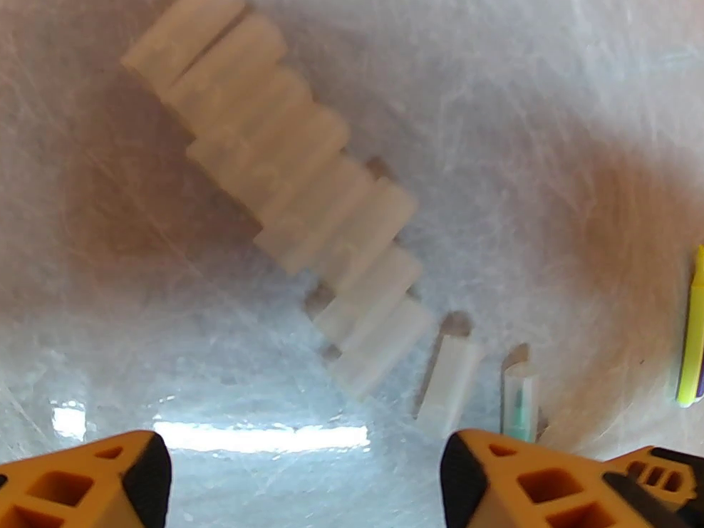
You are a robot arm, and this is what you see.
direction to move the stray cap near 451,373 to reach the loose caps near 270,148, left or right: left
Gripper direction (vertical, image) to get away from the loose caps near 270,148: down.
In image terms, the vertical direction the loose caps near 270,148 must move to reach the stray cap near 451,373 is down.
